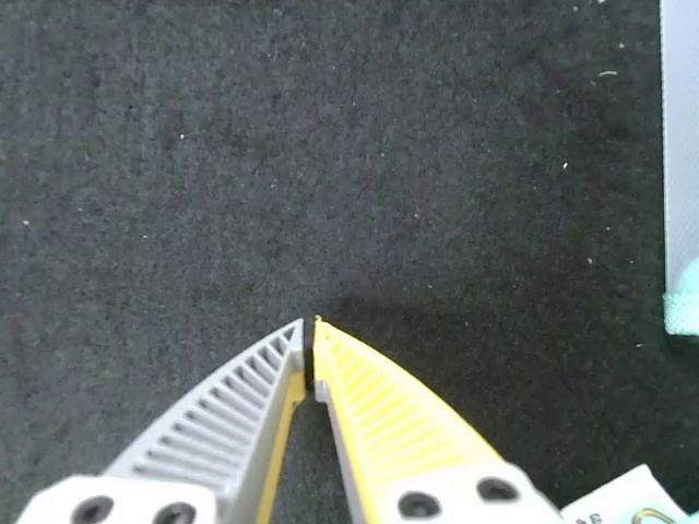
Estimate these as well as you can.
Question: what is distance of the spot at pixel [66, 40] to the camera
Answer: 7.3 inches

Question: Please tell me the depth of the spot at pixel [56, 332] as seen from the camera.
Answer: 6.7 inches

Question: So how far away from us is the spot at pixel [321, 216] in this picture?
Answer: 6.7 inches

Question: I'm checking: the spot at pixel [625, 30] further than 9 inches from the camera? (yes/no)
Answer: No

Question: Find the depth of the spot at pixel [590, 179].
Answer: 6.5 inches

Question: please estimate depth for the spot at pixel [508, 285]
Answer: 6.4 inches

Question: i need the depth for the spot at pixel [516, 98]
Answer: 6.7 inches

